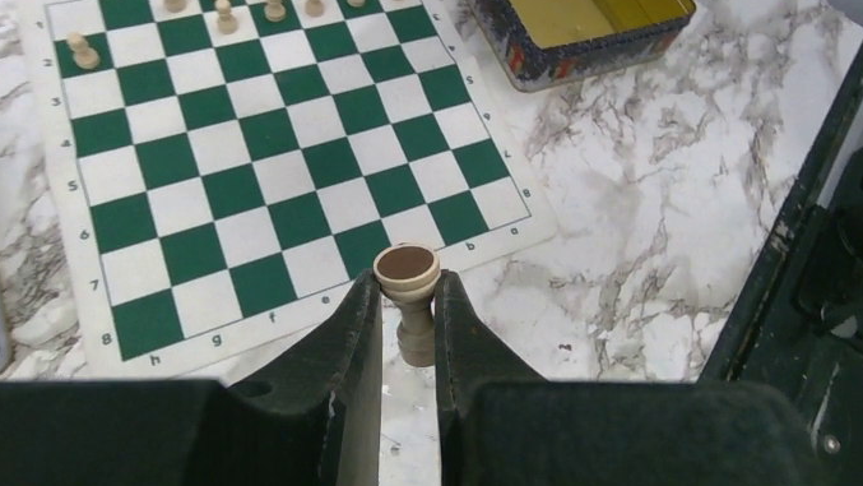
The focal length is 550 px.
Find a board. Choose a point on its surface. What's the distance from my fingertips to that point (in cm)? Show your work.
Where the fingertips would meet: pixel (411, 283), depth ≈ 14.9 cm
Board: pixel (292, 143), depth ≈ 42.0 cm
Forward = object depth − fingertip depth = 42.0 − 14.9 = 27.1 cm
Right of the fingertips ≈ -10.4 cm
Down from the fingertips ≈ -7.2 cm
Total distance = √(forward² + right² + down²) = √(27.1² + (-10.4)² + (-7.2)²) = 29.9 cm
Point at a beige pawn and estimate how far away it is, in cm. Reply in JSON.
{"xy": [86, 56], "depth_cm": 41.0}
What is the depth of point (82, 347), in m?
0.339
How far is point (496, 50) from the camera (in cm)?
48.8
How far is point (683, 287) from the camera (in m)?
0.431
